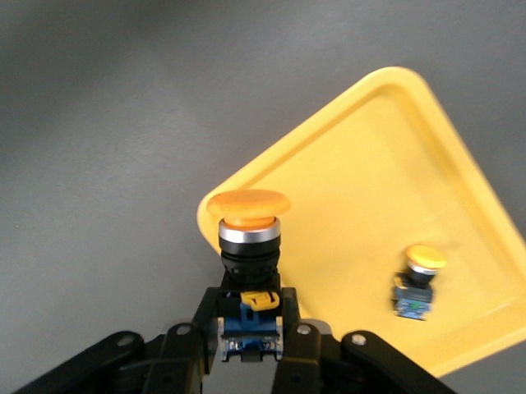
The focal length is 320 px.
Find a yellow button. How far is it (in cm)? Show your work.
Location: (249, 208)
Endpoints: (207, 209), (288, 209)
Apparent span = 288 - 207 = 81 px
Real span ≈ 3.8 cm
Distance from the camera = focal length × real span / apparent span = 320 × 3.8 / 81 = 15.0 cm
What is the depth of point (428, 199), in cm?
34.1
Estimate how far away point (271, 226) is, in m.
0.141
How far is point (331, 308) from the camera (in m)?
0.395
